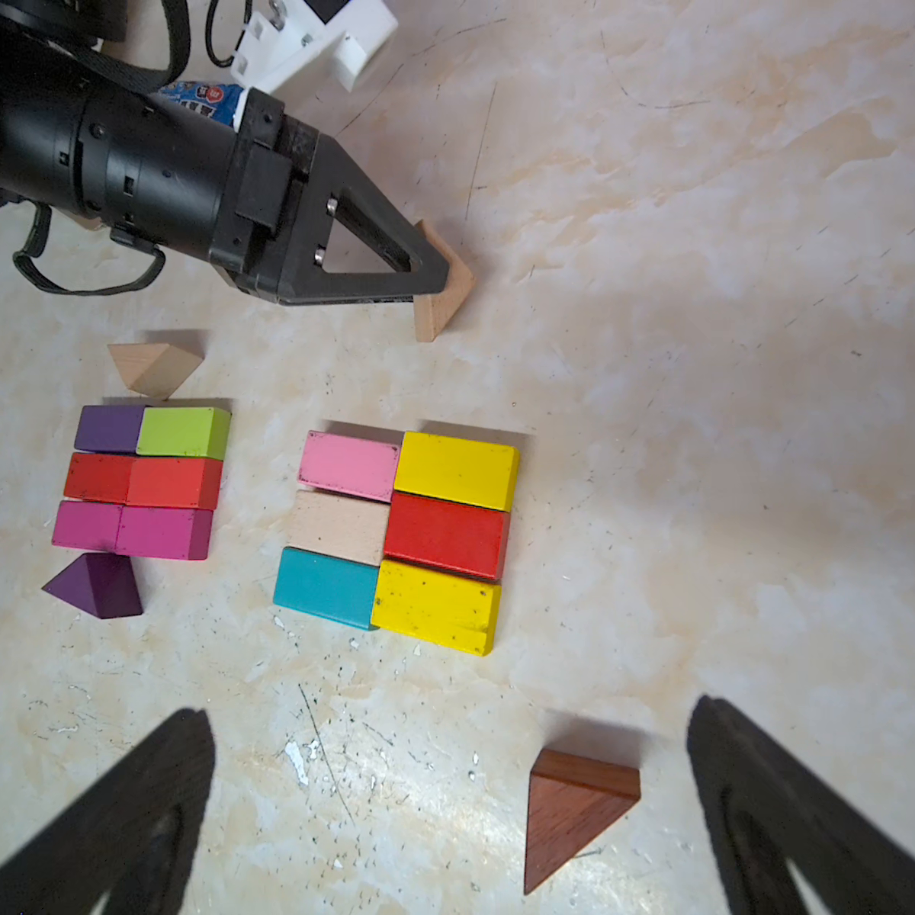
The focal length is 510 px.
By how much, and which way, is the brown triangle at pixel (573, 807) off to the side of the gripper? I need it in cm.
4.8 to the right

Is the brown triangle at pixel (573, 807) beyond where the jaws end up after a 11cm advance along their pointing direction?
no

